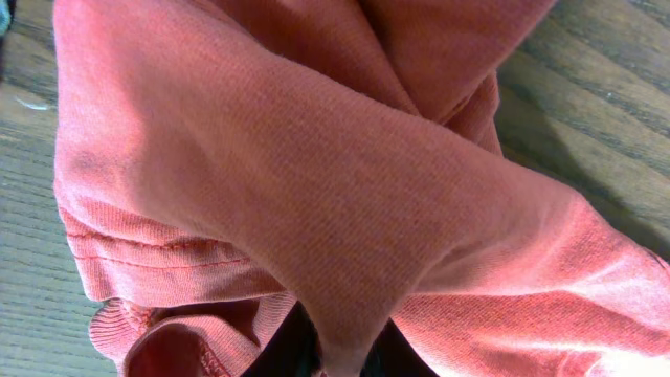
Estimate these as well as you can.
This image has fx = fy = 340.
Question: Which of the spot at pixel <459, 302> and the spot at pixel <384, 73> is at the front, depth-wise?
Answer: spot at pixel <384, 73>

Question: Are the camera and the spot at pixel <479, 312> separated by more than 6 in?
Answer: no

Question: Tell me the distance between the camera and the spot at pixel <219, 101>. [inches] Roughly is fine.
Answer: 3

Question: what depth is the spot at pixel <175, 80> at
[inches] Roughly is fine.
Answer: 3

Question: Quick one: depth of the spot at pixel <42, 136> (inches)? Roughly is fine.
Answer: 3

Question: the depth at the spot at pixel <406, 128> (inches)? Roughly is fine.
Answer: 3

